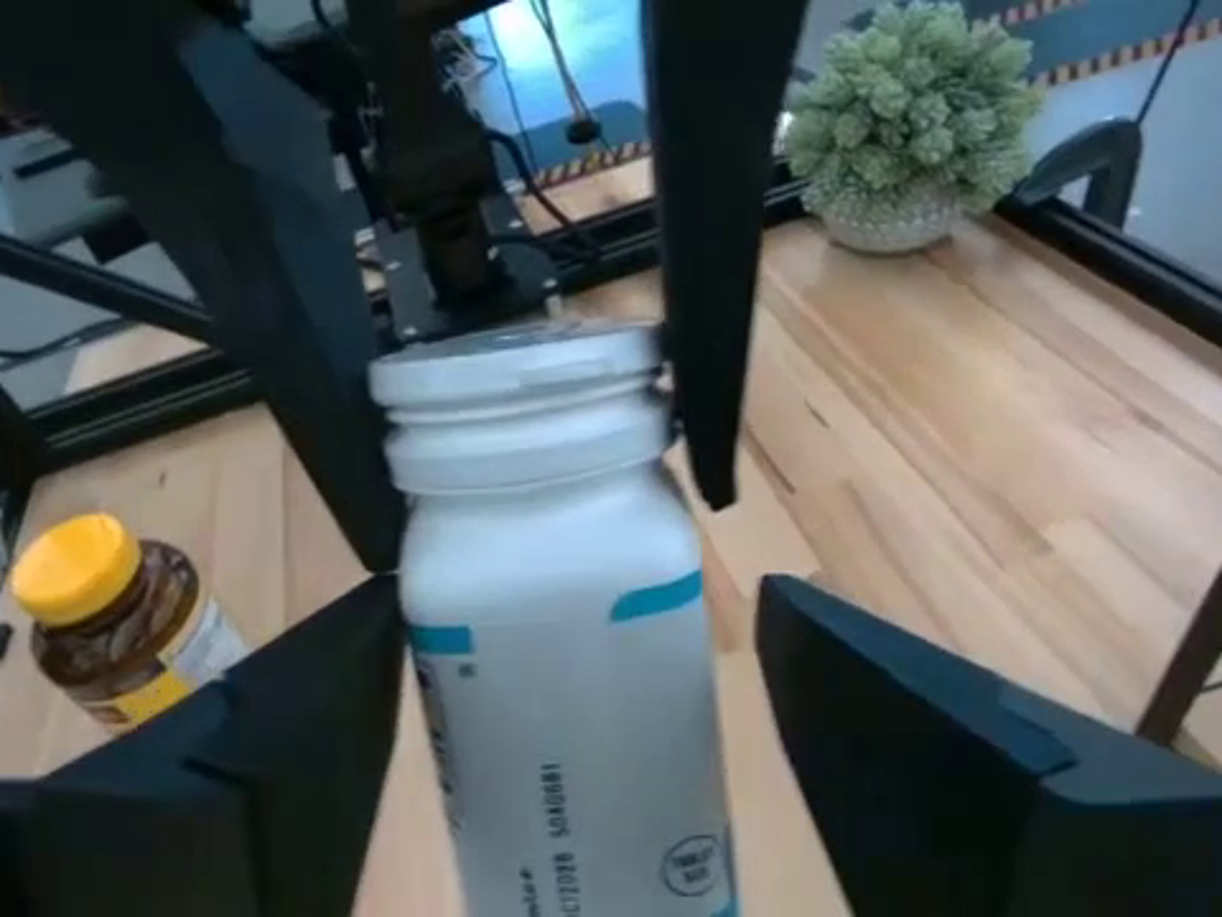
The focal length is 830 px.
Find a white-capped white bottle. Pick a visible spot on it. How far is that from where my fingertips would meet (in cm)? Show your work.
Where the fingertips would meet: at (592, 603), depth ≈ 10.9 cm
White-capped white bottle: at (551, 561), depth ≈ 9.1 cm
Ahead = object depth - fingertip depth = 9.1 - 10.9 = -1.8 cm
Right of the fingertips ≈ -0.6 cm
Down from the fingertips ≈ -0.8 cm
Total distance = √(ahead² + right² + down²) = √((-1.8)² + (-0.6)² + (-0.8)²) = 2.1 cm
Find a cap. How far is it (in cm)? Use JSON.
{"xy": [75, 569], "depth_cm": 32.2}
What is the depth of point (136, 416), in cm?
61.8
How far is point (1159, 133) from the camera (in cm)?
203.0
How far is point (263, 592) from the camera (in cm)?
47.9
